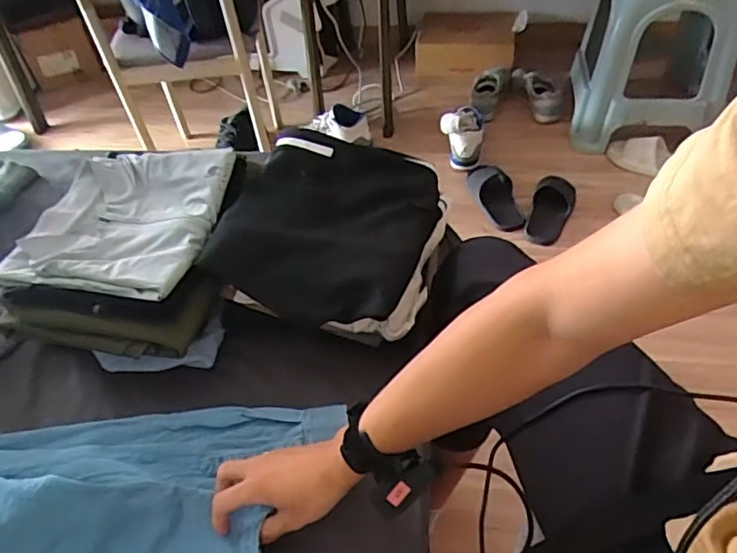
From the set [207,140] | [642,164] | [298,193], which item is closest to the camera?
[298,193]

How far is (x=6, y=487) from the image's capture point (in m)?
0.589

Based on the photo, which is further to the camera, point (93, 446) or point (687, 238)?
point (93, 446)

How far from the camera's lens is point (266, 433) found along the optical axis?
67.4 cm

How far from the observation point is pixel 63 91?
2.335m

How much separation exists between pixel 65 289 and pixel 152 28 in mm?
826

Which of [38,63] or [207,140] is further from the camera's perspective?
[38,63]

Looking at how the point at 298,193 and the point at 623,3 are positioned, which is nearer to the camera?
the point at 298,193

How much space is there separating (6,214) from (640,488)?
40.44 inches

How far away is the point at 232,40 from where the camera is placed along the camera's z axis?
4.924 feet

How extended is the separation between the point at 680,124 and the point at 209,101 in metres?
1.579

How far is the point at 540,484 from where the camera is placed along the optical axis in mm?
569

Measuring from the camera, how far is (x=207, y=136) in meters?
2.001

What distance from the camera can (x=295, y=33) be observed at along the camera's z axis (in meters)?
2.168

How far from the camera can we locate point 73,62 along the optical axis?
2301 mm

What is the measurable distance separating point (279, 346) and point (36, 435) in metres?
0.304

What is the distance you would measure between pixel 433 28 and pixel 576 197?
3.462 ft

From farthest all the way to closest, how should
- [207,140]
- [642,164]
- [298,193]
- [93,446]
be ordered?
[207,140] > [642,164] > [298,193] > [93,446]

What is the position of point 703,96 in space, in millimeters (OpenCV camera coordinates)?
(886, -475, 1522)

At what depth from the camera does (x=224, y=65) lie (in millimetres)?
1507

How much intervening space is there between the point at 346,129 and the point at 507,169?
1.599 feet

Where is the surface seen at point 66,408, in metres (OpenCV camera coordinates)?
(-0.376, 0.164, 0.717)

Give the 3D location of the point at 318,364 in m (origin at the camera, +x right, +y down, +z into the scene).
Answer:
(-0.063, 0.111, 0.729)
